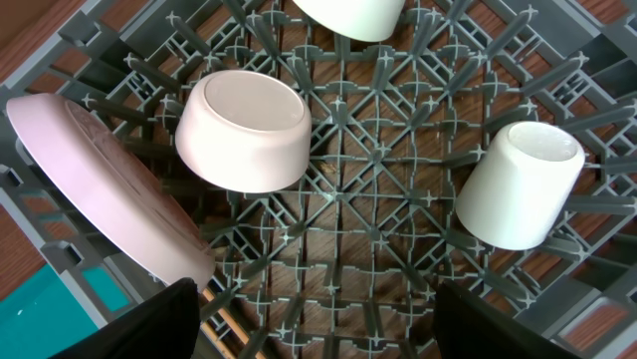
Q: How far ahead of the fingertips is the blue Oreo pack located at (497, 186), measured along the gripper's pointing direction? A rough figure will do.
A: I can't find the blue Oreo pack in this picture.
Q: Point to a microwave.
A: I can't answer that: there isn't a microwave in the photo.
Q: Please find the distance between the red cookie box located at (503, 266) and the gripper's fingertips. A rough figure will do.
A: No red cookie box in view, so I can't say.
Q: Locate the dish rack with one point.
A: (359, 199)
